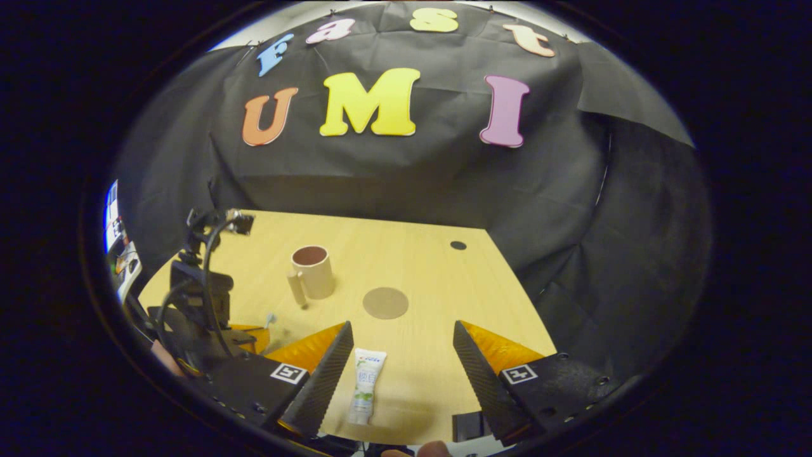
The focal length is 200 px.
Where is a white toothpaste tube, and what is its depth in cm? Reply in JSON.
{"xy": [370, 359], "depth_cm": 24.2}
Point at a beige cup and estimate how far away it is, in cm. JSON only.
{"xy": [311, 281], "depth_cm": 32.7}
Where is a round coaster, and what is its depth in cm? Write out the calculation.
Location: (384, 299)
Edges: (363, 303), (408, 303)
Span in pixels = 408 - 363 = 45 px
True span ≈ 8.6 cm
Depth = focal length · true span / span in pixels = 200 · 8.6 / 45 = 38.2 cm
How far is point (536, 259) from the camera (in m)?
0.744
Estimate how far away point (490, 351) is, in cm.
9.0
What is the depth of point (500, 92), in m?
0.446
